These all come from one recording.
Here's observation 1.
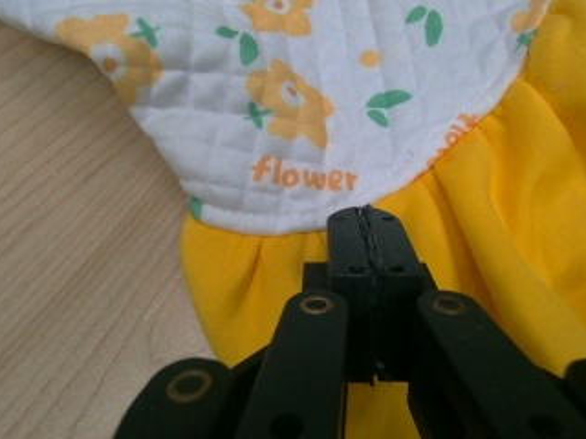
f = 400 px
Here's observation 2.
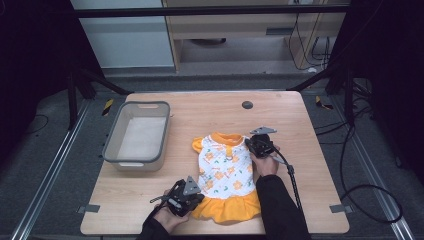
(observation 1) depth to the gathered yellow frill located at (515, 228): 0.112 m.
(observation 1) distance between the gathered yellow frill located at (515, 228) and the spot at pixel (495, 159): 0.022 m.
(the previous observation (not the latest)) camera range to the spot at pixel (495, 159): 0.119 m.
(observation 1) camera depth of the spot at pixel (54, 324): 0.111 m.
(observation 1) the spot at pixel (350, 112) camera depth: 0.126 m.
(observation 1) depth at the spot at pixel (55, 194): 0.126 m.
